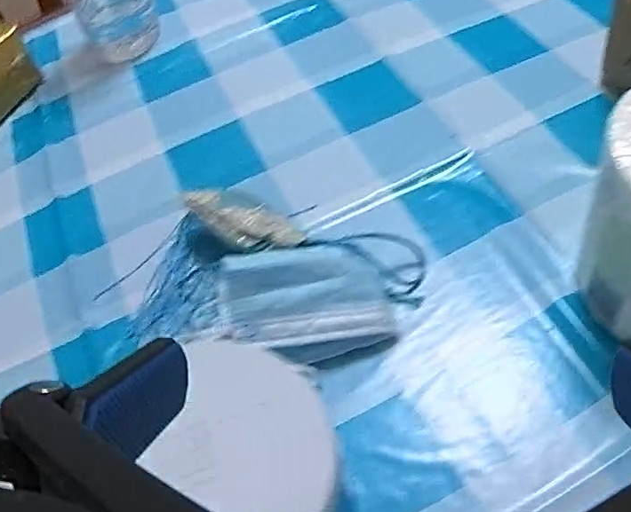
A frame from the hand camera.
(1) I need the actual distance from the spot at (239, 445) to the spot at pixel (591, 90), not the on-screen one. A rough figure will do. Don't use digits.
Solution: thirteen inches
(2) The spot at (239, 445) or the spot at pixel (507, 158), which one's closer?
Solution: the spot at (239, 445)
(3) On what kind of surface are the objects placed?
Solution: The objects are on a shiny blue and white checked covering.
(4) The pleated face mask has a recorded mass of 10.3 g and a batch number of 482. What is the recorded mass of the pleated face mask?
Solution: 10.3 g
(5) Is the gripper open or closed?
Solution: It is open.
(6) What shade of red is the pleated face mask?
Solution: It is light blue, not red.
